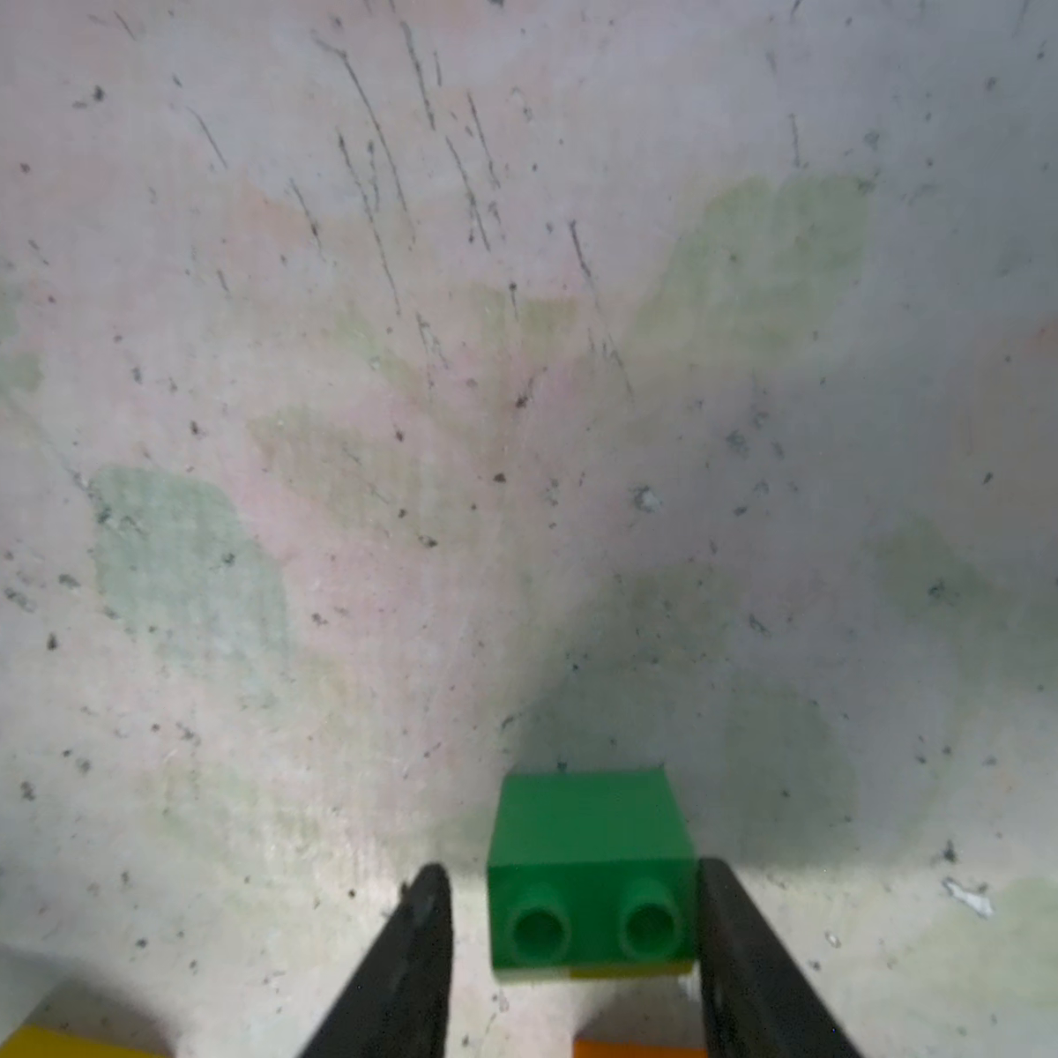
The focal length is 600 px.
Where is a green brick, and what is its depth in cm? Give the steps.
Pixel: (589, 861)
Endpoints: (488, 877), (696, 869)
Size in pixels = √((696 - 488)² + (877 - 869)²) = 208 px
Real size ≈ 3.0 cm
Distance = focal length × real size / size in pixels = 600 × 3.0 / 208 = 8.7 cm
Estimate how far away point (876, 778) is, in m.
0.12
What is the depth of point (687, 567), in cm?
11.5
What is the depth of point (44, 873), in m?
0.12
